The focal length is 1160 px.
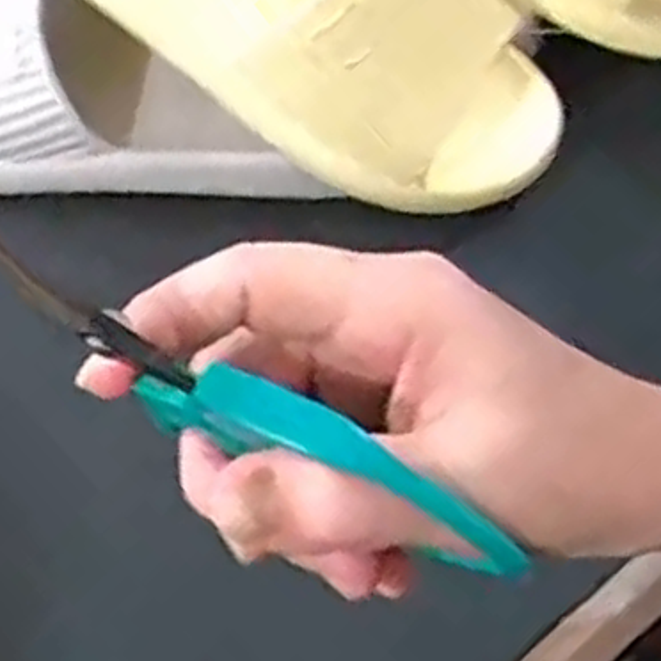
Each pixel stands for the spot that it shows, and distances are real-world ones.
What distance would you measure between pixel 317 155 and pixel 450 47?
74 millimetres

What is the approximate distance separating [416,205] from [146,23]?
0.438 ft

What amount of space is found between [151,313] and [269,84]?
8.78 inches

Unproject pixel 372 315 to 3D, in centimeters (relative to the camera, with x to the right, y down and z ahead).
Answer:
(0.9, -0.3, 24.9)

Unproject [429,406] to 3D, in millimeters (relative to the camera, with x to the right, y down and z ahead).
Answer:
(21, 16, 250)

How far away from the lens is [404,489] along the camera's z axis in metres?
0.231

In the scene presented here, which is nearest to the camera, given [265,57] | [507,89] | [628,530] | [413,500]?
[413,500]

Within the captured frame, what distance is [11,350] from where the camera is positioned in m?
0.635

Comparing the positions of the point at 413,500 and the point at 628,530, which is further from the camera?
the point at 628,530

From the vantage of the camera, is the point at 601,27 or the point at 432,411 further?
the point at 601,27

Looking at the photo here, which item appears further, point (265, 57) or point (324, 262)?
point (265, 57)

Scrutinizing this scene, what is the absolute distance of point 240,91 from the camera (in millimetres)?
457

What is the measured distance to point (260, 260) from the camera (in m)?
0.255

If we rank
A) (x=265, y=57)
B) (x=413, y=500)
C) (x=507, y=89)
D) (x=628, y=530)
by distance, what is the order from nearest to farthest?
(x=413, y=500) < (x=628, y=530) < (x=265, y=57) < (x=507, y=89)

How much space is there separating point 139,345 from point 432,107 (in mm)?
269

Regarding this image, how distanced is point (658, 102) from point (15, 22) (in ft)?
0.955

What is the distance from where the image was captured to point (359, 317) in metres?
0.249

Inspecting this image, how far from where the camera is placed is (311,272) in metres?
0.252

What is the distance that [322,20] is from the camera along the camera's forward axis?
0.445 meters

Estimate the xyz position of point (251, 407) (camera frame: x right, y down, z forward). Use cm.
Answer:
(-1.6, 1.5, 23.3)

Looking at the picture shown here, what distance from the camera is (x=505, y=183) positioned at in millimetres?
488

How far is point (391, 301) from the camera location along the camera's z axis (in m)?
0.250

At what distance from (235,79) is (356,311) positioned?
23.2 cm
